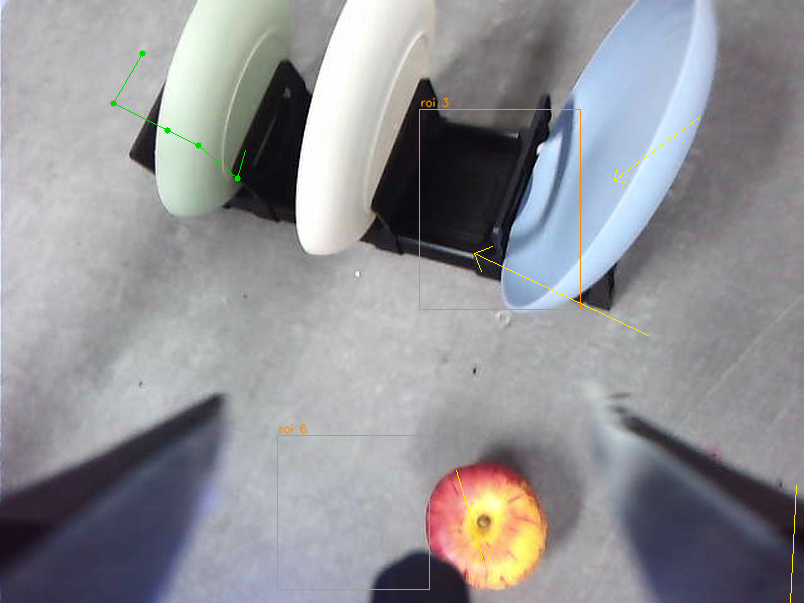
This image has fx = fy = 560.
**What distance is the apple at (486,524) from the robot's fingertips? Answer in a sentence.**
Measured from the fingertips, the apple at (486,524) is 8.7 inches away.

